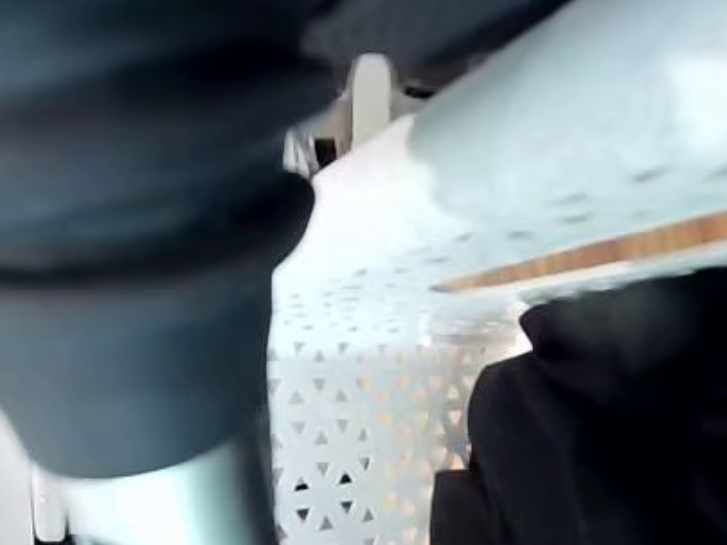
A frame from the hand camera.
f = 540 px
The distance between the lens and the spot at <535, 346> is 18.5 centimeters.
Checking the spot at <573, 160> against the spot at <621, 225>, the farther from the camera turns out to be the spot at <621, 225>.
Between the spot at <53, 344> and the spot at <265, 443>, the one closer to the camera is the spot at <53, 344>.
